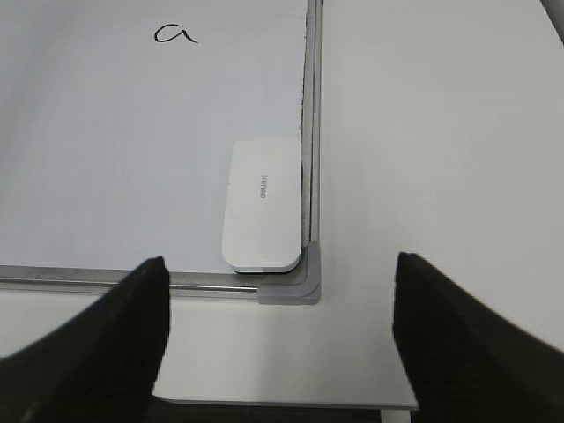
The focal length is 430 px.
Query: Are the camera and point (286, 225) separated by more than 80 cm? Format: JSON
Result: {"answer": false}
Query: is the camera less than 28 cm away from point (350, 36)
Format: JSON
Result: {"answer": false}
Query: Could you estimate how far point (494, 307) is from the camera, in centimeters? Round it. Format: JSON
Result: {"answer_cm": 33}
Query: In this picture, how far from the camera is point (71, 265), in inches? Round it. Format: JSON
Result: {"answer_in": 14}
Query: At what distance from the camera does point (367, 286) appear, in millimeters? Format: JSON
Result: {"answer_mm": 343}
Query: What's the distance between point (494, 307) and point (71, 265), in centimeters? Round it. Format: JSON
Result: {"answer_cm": 34}
